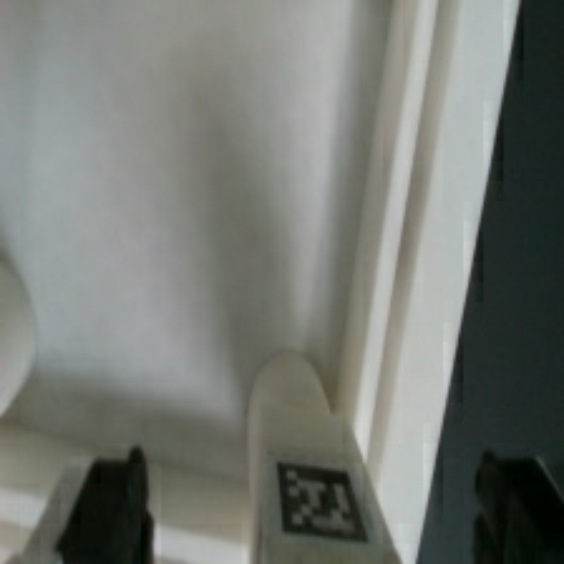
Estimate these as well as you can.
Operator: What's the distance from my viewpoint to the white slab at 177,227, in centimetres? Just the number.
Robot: 15.3
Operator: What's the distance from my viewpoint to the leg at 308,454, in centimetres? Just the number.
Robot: 11.2
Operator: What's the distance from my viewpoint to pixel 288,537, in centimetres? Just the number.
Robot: 8.8
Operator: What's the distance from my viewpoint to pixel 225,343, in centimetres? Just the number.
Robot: 15.9
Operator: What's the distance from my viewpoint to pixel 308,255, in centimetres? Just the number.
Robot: 16.1
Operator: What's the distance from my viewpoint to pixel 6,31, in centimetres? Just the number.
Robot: 13.7
